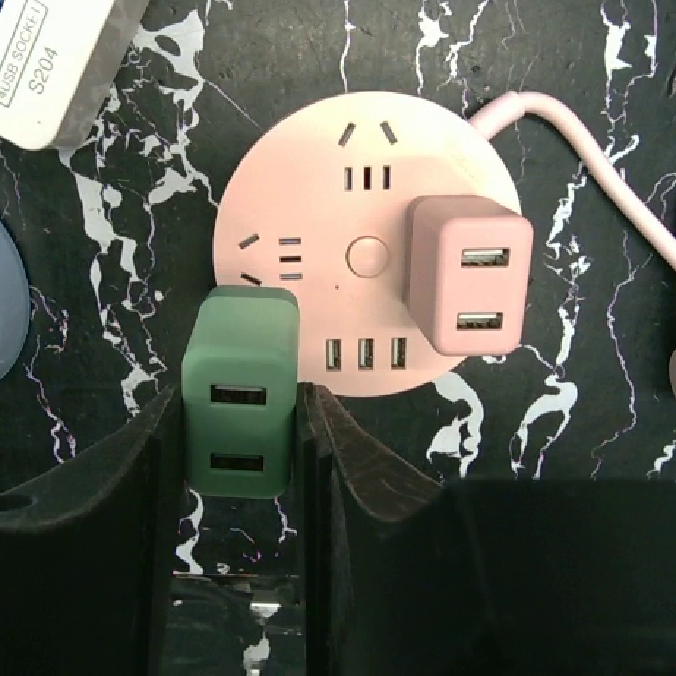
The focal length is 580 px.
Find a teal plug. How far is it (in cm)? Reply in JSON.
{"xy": [242, 353], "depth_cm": 12.6}
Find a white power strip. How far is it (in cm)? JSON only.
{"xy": [25, 50], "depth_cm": 18.0}
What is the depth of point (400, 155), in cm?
18.8
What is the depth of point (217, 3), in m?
0.200
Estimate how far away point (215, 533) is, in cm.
27.8
